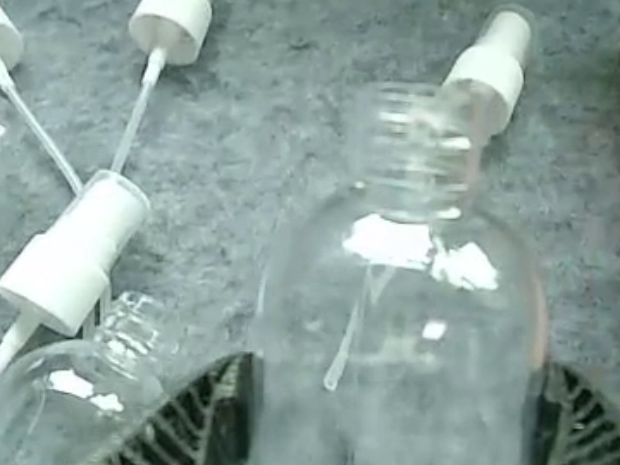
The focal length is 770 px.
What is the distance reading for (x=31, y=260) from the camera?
19.8 cm

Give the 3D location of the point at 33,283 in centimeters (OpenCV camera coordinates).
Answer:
(-6.8, 1.2, 19.5)

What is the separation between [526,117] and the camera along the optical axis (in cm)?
24.5

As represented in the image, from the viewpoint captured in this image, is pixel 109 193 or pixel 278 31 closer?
pixel 109 193

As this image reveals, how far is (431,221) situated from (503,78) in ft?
0.429

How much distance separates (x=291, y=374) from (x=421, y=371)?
1.9cm

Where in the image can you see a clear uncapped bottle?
(395,314)

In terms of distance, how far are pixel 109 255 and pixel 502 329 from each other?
0.414 feet

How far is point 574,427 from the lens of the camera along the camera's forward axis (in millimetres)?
106

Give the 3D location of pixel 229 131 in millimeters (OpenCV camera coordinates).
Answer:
(-25, -32, 245)

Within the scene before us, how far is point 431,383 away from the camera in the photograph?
0.358 feet

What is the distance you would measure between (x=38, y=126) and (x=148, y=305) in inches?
3.15

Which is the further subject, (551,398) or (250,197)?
(250,197)

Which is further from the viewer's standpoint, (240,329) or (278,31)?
(278,31)

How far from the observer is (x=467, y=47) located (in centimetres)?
26.2

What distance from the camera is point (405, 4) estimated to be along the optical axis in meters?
0.273

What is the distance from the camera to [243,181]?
0.772ft

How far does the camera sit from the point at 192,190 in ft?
0.769
